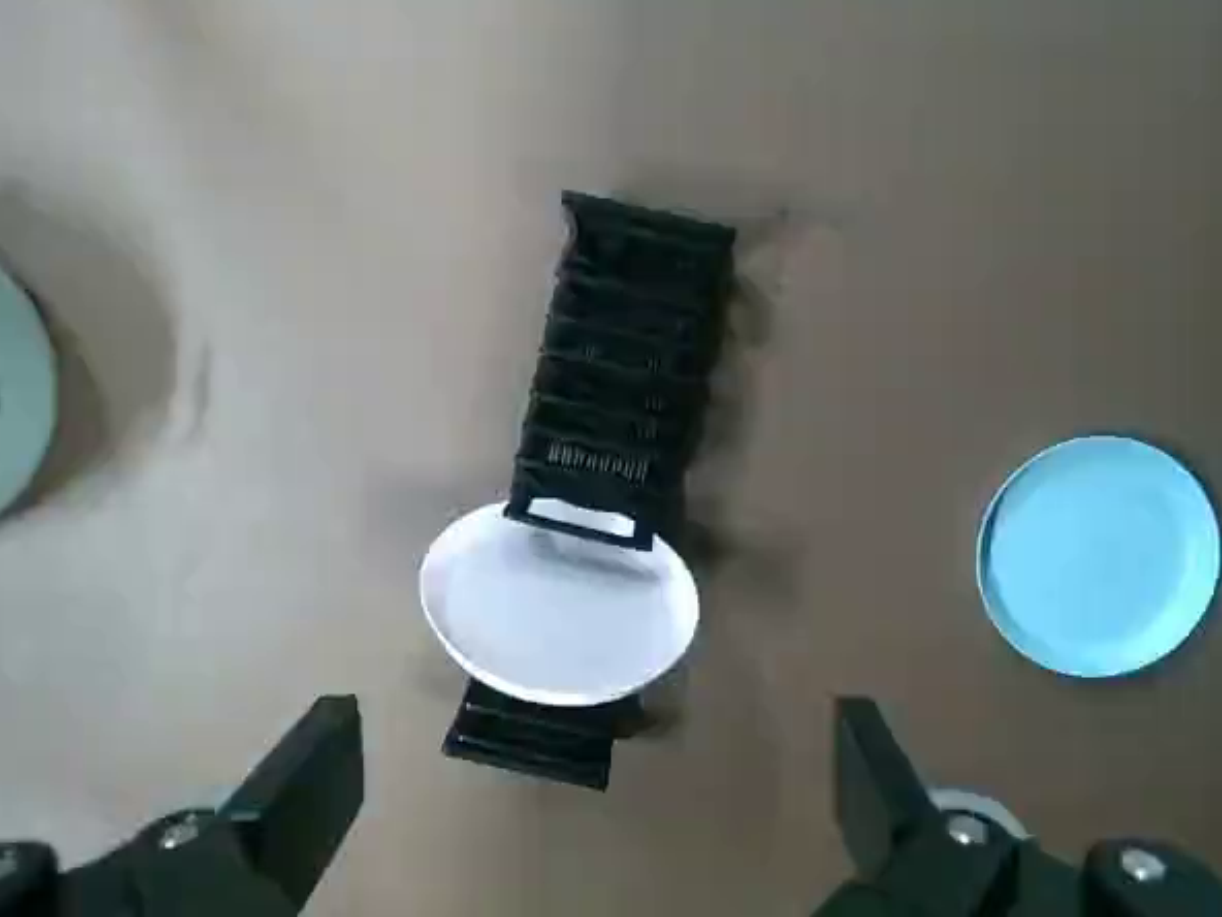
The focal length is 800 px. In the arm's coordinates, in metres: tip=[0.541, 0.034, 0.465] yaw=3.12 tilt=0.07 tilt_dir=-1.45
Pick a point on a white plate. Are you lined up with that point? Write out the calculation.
White plate: pixel (554, 618)
Going straight down, the gripper lands at: (643, 473)
Offset right in the picture ≈ -0.059 m
Offset up in the picture ≈ -0.091 m
Picture right, in the arm's axes = (cos(yaw), sin(yaw)) = (cos(3.12), sin(3.12)) = (-1.000, 0.022)
Picture up, in the arm's axes = (-sin(yaw), cos(yaw)) = (-0.022, -1.000)
Move = offset right × picture right + offset up × picture up = -0.059 × (-1.000, 0.022) + (-0.091) × (-0.022, -1.000) = (0.061, 0.090) m
Target = tip + move = (0.541, 0.034) + (0.061, 0.090) = (0.602, 0.124) m
Length of the move = √(0.061² + 0.090²) = 0.109 m
Lined up (within 0.02 m)? 0.109 ≥ 0.02, so no
